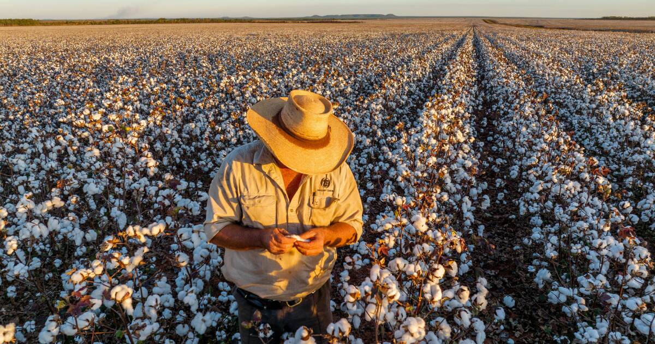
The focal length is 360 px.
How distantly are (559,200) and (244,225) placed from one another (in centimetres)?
535

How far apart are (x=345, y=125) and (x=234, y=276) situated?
139cm

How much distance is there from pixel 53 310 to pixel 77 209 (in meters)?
2.02

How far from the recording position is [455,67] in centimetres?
1761

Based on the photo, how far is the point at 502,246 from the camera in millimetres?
5801

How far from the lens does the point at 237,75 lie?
16.1 m

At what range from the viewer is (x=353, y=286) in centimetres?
234

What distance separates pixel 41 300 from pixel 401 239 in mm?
4279

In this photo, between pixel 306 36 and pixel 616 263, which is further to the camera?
pixel 306 36

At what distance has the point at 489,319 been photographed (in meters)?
4.25

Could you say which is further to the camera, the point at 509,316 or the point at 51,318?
the point at 509,316

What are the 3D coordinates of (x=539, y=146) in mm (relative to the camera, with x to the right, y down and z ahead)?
(3972, -486, 6707)

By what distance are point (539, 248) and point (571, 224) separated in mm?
807

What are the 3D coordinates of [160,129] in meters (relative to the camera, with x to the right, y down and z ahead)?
(-3.84, -0.99, 8.25)

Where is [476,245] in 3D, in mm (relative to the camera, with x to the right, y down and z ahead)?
(2356, 1167, 5652)

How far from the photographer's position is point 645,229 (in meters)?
5.97

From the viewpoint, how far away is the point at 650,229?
19.5ft

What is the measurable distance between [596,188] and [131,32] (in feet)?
215

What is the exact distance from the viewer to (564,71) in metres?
16.8

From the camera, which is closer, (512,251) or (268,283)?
(268,283)

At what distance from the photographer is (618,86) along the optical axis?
1305 centimetres

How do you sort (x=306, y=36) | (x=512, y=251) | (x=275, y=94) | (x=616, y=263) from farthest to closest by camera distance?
(x=306, y=36) → (x=275, y=94) → (x=512, y=251) → (x=616, y=263)

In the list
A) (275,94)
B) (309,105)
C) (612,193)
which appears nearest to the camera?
(309,105)
